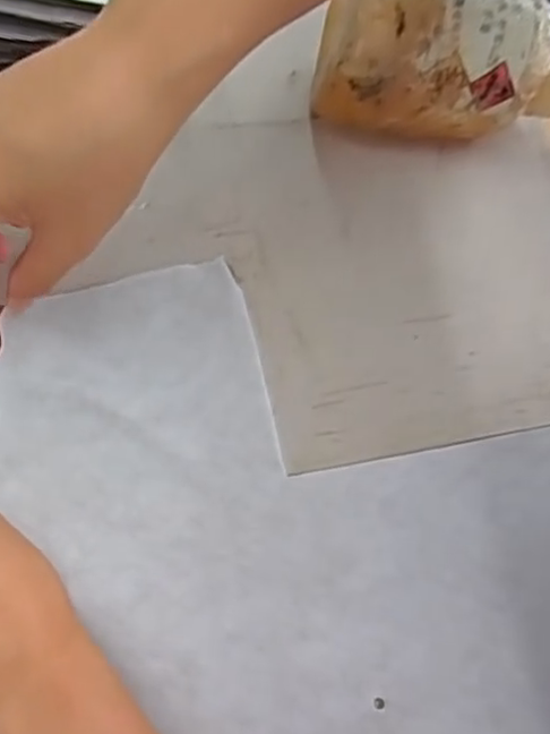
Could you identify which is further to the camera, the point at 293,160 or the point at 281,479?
the point at 293,160

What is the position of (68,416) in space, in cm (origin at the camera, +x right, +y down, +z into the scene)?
(-9.5, 2.3, 30.3)

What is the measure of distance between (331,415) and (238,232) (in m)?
0.101

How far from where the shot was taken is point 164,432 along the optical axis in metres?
0.309

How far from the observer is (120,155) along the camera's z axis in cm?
26.0

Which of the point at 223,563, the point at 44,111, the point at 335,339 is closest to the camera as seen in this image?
the point at 44,111

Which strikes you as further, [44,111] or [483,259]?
[483,259]

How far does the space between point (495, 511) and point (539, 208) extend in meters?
0.156

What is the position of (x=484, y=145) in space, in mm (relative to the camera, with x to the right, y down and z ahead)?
(96, -103, 395)

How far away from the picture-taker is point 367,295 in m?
0.357

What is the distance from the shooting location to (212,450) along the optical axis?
0.311 metres

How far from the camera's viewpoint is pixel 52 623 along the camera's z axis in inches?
9.00

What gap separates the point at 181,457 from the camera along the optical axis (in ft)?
1.006

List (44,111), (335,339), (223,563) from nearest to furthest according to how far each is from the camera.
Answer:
1. (44,111)
2. (223,563)
3. (335,339)

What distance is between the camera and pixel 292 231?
1.195 ft

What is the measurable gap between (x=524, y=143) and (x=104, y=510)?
0.277 m

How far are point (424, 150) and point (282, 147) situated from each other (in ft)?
0.236

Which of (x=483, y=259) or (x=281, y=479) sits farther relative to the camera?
(x=483, y=259)

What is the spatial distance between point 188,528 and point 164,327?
9.5 cm

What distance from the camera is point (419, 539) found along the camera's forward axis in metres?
0.312

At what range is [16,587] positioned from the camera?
227mm

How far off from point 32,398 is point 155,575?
3.87 inches

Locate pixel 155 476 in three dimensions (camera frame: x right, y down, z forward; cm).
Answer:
(-5.4, 5.0, 30.1)
